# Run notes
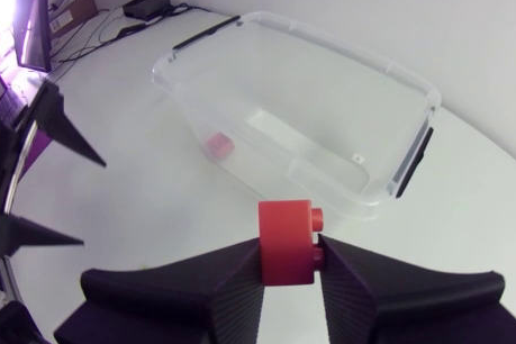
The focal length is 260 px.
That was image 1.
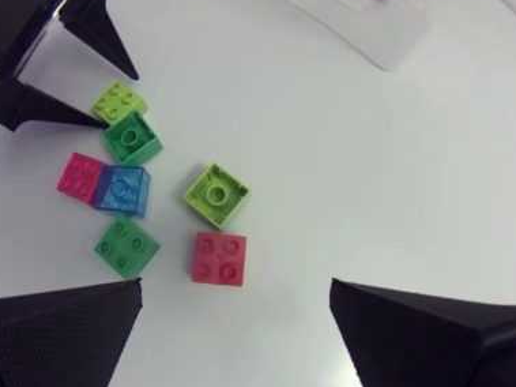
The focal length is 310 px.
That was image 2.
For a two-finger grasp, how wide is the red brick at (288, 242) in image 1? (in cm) About 2.1 cm.
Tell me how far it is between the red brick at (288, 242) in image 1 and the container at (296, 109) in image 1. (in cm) About 32.7 cm.
